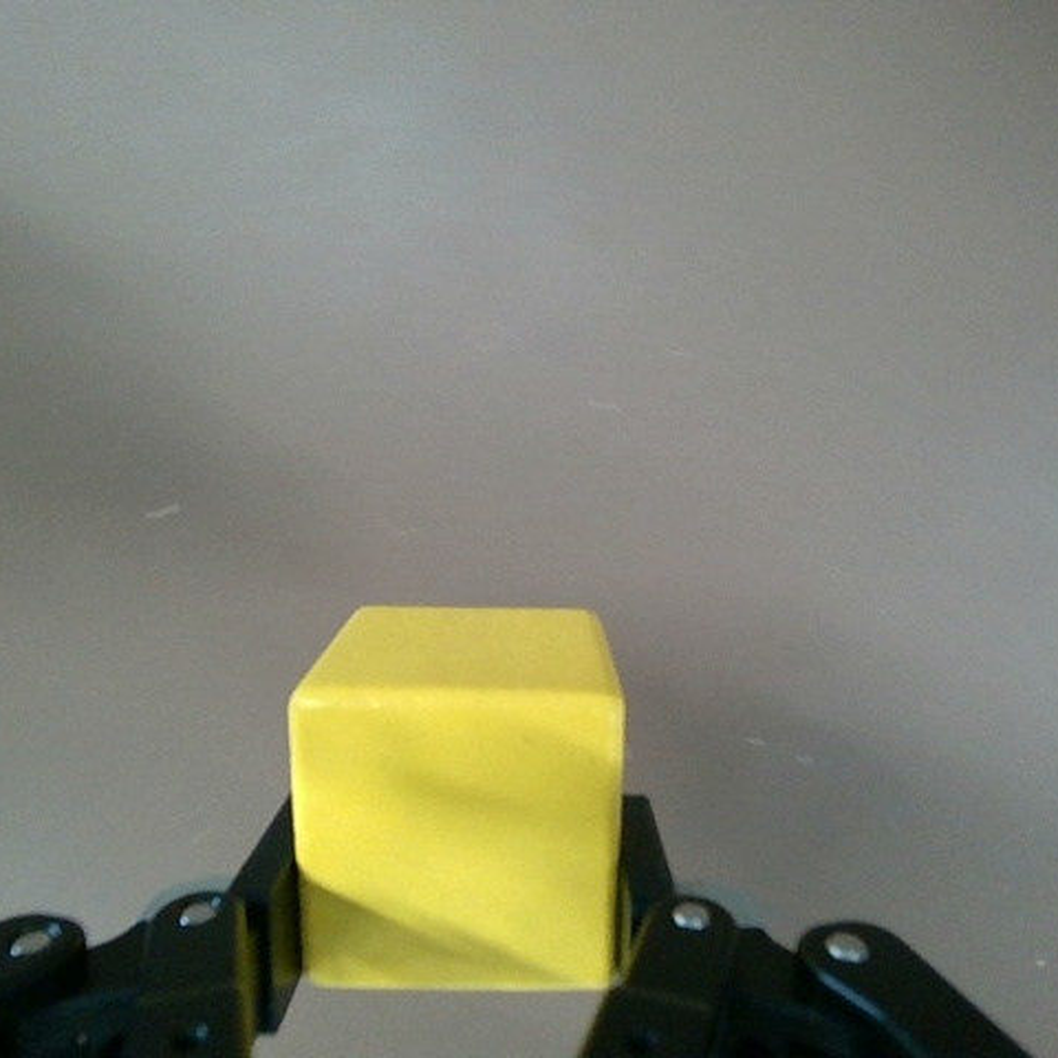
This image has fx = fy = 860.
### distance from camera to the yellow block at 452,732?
4.9 inches

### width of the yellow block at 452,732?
1.9 inches

